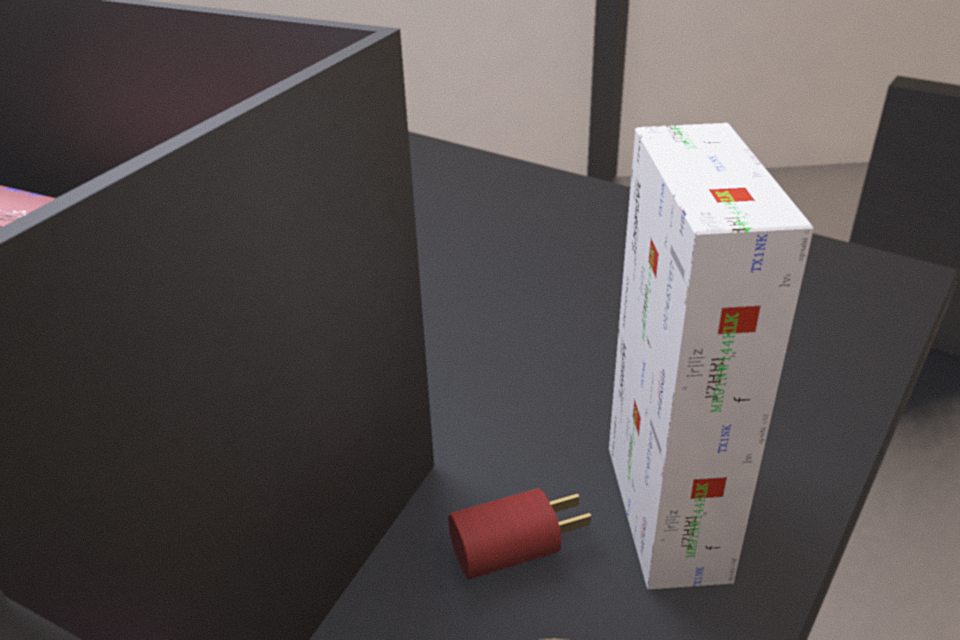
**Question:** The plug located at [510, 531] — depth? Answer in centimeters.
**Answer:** 36.4 cm

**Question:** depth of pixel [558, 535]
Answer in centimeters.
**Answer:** 36.9 cm

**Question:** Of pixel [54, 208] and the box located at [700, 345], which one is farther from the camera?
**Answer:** The box located at [700, 345]

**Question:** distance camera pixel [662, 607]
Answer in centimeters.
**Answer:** 35.8 cm

